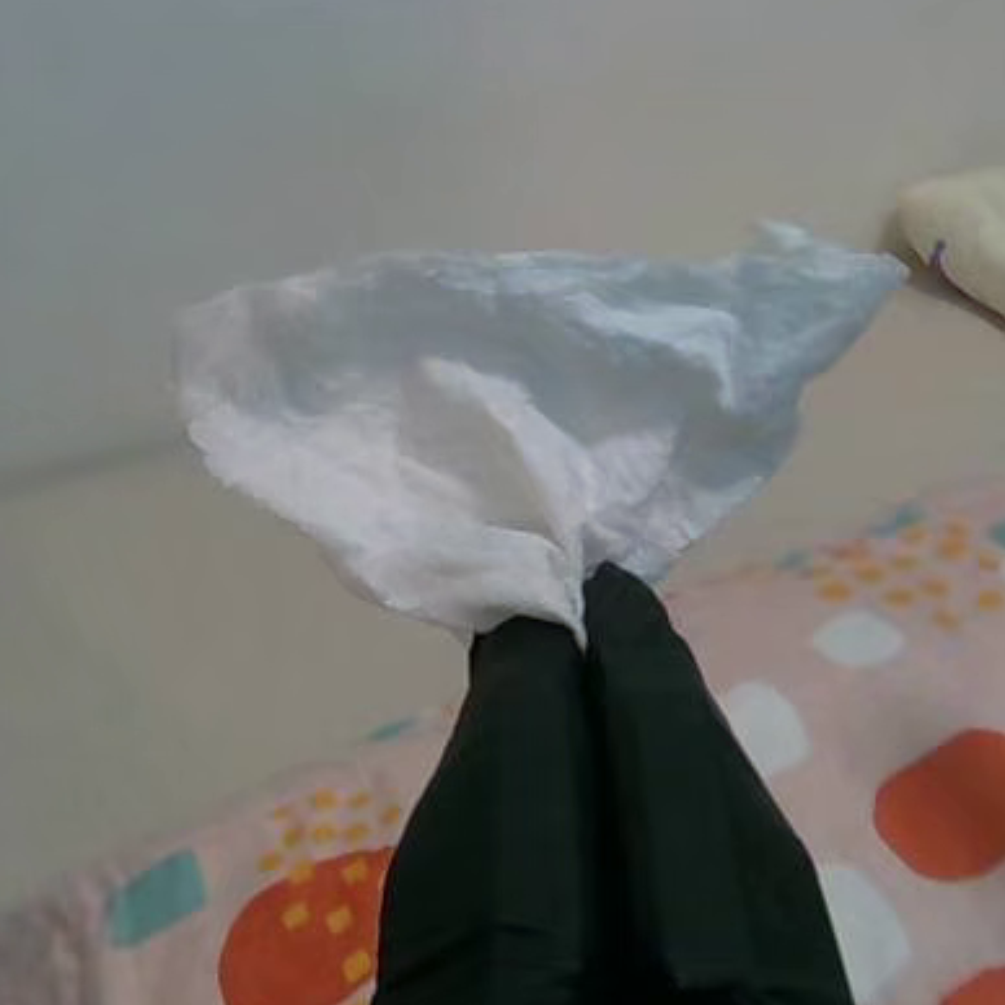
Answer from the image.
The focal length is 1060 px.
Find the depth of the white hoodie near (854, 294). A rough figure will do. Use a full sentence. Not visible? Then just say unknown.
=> unknown
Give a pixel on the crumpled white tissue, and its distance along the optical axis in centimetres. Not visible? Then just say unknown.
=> (508, 407), 11 cm
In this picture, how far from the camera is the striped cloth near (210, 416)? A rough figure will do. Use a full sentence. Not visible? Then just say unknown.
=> unknown
